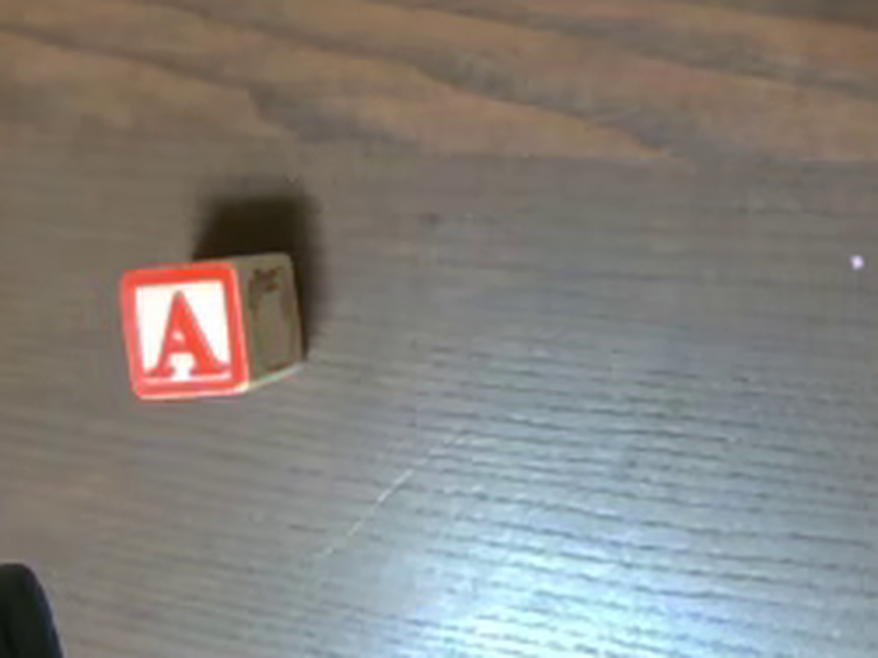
### How wide is the red-bordered cube at pixel (215,313), for grasping purposes, in m? Just the number.
0.039

